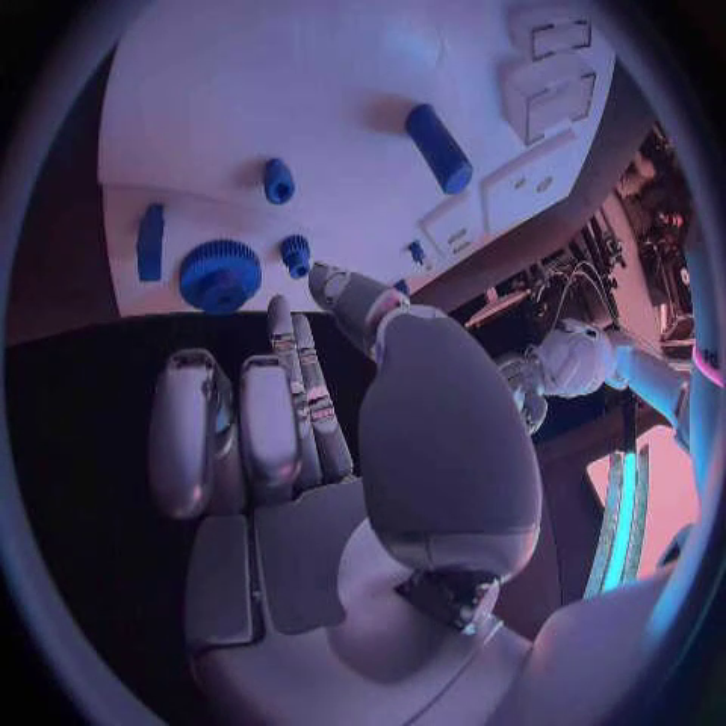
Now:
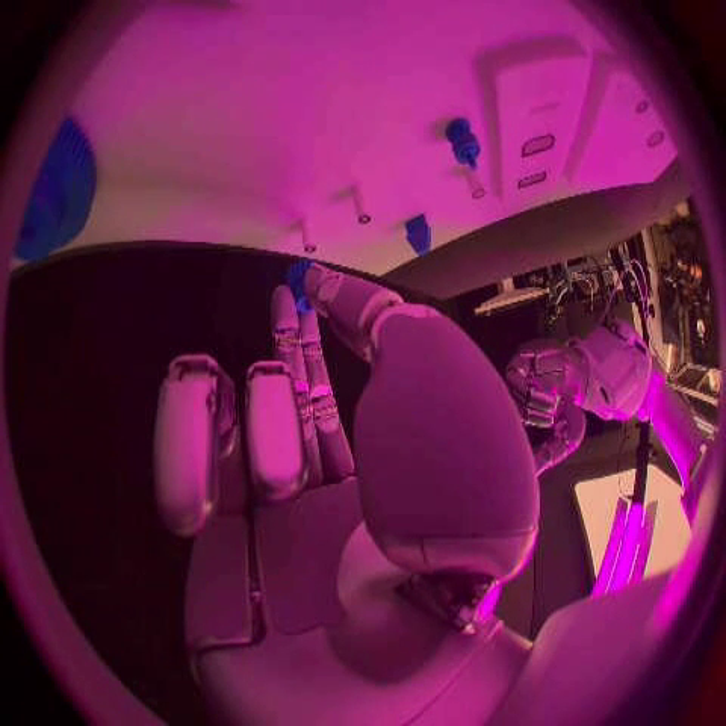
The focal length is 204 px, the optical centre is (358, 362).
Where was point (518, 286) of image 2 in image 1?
[501, 294]
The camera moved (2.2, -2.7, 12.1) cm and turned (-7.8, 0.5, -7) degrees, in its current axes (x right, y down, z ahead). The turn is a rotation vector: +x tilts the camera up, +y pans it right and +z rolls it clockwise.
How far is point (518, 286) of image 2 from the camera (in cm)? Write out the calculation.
Match in image 1: (501, 294)
Lens distortion: too large to triangulate
Estimated depth ≈ 113.4 cm
